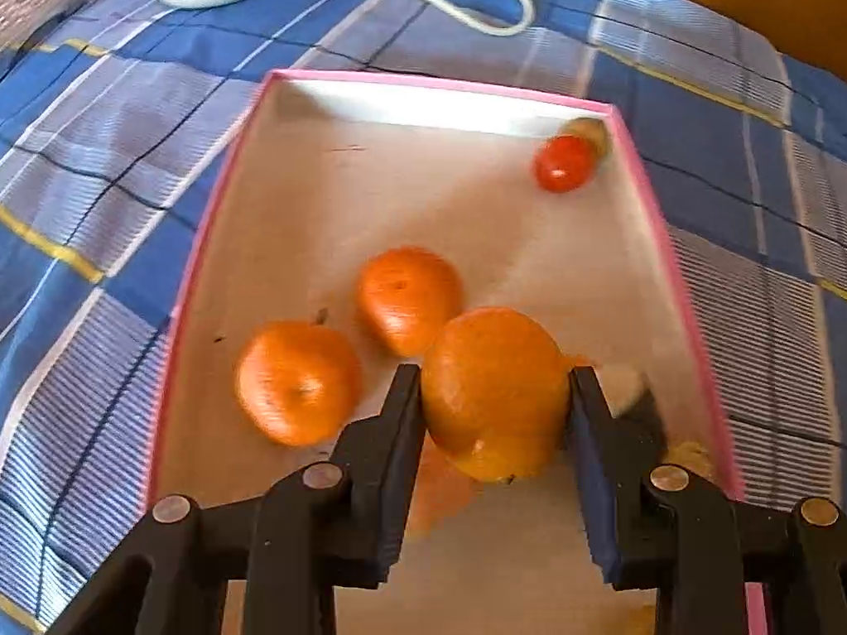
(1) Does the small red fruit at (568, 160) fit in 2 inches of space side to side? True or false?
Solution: True.
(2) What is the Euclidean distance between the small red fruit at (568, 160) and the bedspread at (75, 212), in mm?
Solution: 260
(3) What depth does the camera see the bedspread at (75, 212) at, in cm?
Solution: 19.9
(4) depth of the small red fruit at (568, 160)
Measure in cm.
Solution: 24.7
